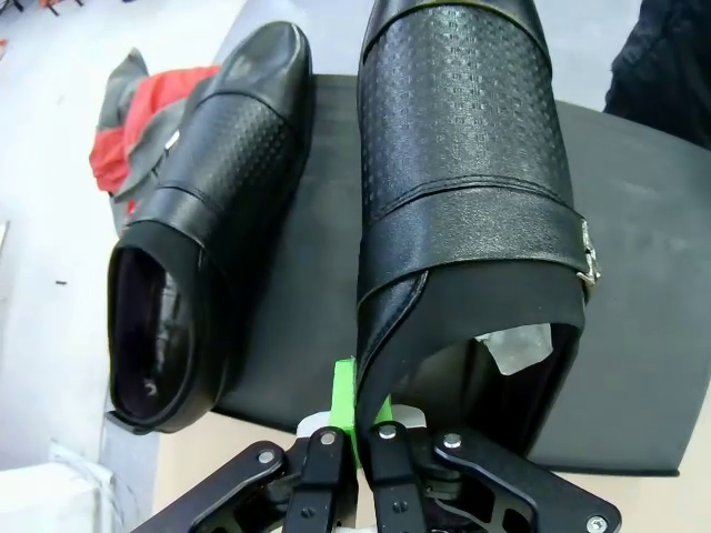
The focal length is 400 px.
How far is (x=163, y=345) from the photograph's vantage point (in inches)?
9.55

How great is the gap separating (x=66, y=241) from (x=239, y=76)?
1790 millimetres

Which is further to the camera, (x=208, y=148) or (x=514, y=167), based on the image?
(x=208, y=148)

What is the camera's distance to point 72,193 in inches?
60.99

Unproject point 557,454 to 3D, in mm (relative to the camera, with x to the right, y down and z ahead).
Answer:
(140, 128, 241)

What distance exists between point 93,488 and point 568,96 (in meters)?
2.417

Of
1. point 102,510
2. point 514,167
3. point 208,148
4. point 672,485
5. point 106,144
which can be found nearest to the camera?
point 514,167

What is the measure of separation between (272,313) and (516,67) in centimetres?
21.5

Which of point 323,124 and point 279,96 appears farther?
point 323,124

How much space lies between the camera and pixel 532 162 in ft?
0.351

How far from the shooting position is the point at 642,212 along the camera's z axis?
0.733 feet

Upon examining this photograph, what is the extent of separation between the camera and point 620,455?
0.231 meters

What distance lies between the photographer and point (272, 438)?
0.332m

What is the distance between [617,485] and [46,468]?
186.2cm

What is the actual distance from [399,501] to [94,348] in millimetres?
1683

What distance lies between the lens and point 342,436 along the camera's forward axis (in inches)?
4.00

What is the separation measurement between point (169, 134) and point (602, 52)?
172.9 centimetres

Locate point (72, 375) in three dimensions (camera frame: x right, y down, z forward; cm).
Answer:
(-119.4, 43.3, 135.4)

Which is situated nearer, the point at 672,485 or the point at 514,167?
the point at 514,167

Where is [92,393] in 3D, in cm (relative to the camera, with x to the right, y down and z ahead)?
(-106.0, 48.4, 132.0)

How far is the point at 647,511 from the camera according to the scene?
26.5cm

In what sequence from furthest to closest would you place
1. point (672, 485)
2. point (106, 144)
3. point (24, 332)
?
point (24, 332)
point (106, 144)
point (672, 485)

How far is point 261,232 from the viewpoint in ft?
0.776
